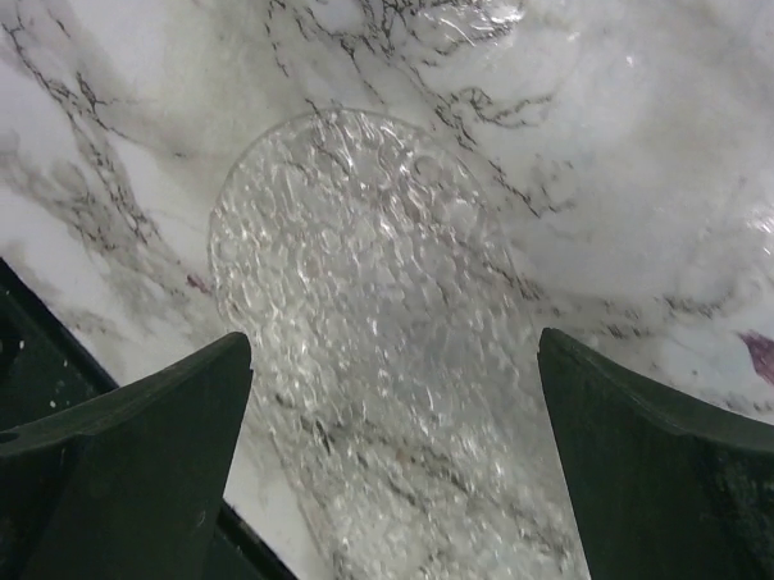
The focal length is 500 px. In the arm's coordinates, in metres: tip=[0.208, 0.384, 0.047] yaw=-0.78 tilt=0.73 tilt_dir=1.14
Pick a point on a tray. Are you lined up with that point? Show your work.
Tray: pixel (360, 273)
Spot straight below the gripper: (423, 316)
Gap right in the picture ~ -0.023 m
Gap up in the picture ~ 0.014 m
Picture right, in the arm's axes = (cos(yaw), sin(yaw)) = (cos(-0.78), sin(-0.78)) = (0.711, -0.703)
Picture up, in the arm's axes = (-sin(yaw), cos(yaw)) = (0.703, 0.711)
Move = gap right * picture right + gap up * picture up = -0.023 * (0.711, -0.703) + 0.014 * (0.703, 0.711) = (-0.007, 0.026) m
New position = tip + move = (0.208, 0.384) + (-0.007, 0.026) = (0.201, 0.410) m
Distance to move = sqrt((-0.007)**2 + 0.026**2) = 0.027 m
Lined up (within 0.02 m)? 0.027 >= 0.02, so no
